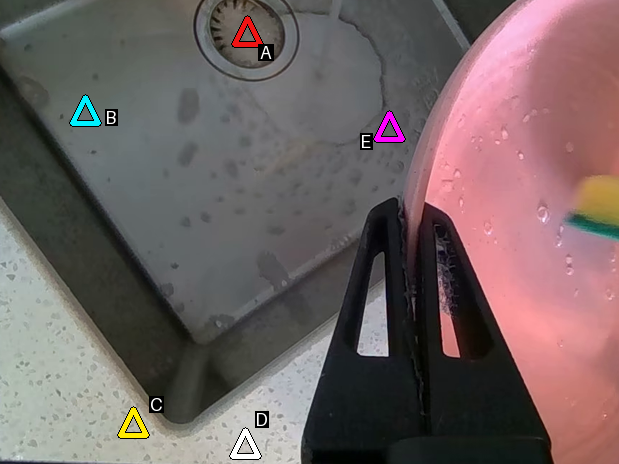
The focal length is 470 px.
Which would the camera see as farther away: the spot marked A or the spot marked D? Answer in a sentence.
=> The spot marked A sits farther back.
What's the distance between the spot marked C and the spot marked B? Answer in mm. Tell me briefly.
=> Estimated: 328 mm.
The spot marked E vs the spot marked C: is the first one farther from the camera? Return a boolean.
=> true
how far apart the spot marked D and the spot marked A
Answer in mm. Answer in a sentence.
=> It comes to 425 mm.
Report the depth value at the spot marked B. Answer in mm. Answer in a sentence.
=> The spot marked B sits about 487 mm away.
